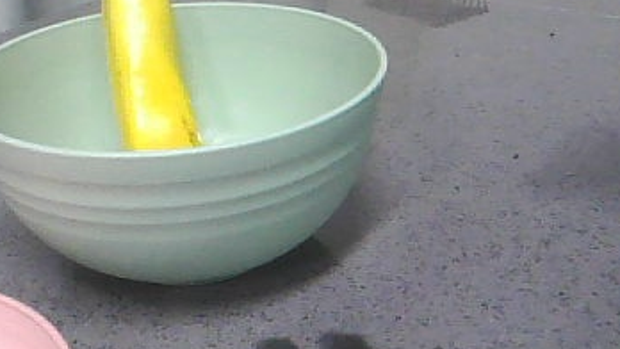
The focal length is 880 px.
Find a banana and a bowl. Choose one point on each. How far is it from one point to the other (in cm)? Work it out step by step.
Banana: pixel (152, 95), depth ≈ 45.0 cm
Bowl: pixel (282, 81), depth ≈ 48.8 cm
Difference in the image plane ≈ 6.7 cm
Depth difference = 48.8 - 45.0 = 3.8 cm
Straight-line distance = √(difference in the image plane² + depth difference²) = √(6.7² + 3.8²) = 7.7 cm
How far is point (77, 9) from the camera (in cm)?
80.9
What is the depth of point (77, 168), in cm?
32.5
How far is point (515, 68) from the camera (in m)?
0.64
